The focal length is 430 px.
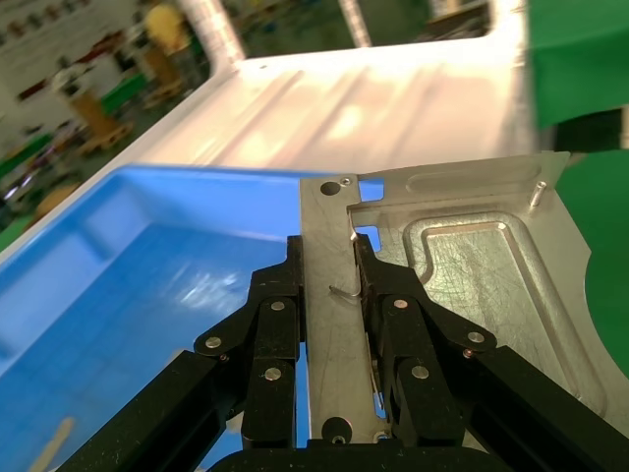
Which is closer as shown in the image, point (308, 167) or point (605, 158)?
point (308, 167)

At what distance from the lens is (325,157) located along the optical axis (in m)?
0.486

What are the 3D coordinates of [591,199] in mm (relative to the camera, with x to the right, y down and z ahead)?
(412, -55, 650)

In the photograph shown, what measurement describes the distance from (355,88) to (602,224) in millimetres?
395

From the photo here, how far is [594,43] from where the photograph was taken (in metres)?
1.047

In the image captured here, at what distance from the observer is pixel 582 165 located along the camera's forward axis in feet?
2.296

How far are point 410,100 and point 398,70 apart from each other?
0.263 ft

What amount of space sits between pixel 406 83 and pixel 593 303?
0.355 meters

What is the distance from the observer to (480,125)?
0.427 meters

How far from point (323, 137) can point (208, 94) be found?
25.8 cm

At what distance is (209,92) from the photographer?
26.54 inches

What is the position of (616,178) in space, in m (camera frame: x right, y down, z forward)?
(0.456, -0.087, 0.660)

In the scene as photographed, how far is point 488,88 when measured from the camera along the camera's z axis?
1.541 ft

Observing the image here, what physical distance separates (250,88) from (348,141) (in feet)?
0.787

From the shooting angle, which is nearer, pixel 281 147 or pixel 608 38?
pixel 281 147

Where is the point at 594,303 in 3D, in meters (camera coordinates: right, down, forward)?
(0.340, 0.082, 0.530)

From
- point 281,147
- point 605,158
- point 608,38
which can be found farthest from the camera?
point 608,38

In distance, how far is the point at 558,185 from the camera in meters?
0.693

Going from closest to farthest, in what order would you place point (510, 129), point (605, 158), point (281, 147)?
1. point (510, 129)
2. point (281, 147)
3. point (605, 158)

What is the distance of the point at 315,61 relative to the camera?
0.650m

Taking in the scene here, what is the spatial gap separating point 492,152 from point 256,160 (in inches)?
10.65

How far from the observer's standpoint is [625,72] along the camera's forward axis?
105.9 centimetres

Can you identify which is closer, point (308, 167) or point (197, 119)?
point (308, 167)
